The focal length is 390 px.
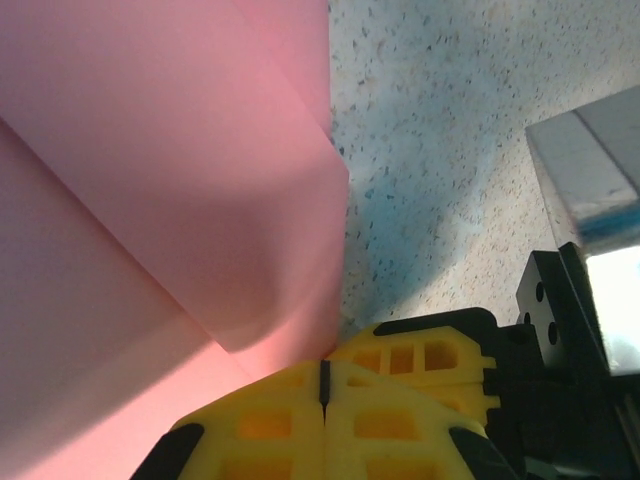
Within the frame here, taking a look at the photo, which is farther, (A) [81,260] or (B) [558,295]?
(B) [558,295]

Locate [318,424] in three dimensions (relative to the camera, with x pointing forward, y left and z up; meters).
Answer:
(0.063, 0.000, -0.030)

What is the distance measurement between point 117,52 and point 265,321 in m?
0.072

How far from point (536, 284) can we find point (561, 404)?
4.3 cm

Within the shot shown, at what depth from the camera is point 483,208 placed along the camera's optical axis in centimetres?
19.8

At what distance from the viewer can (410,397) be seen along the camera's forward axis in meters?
0.071

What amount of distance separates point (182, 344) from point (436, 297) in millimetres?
135

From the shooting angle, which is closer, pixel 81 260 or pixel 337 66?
pixel 81 260

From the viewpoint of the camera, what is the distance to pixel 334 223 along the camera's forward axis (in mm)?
116

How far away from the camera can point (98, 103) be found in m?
0.064

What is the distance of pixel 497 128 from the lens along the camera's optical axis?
0.177 metres

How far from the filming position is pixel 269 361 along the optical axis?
0.115 m

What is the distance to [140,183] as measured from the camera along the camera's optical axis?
0.073 metres

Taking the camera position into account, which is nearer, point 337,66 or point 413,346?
point 337,66

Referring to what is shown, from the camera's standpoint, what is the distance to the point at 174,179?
0.254 ft

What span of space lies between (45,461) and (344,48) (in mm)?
114

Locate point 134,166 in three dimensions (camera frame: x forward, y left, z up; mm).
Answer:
(71, 34, 13)

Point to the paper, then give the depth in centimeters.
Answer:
(150, 150), 7.2 centimeters
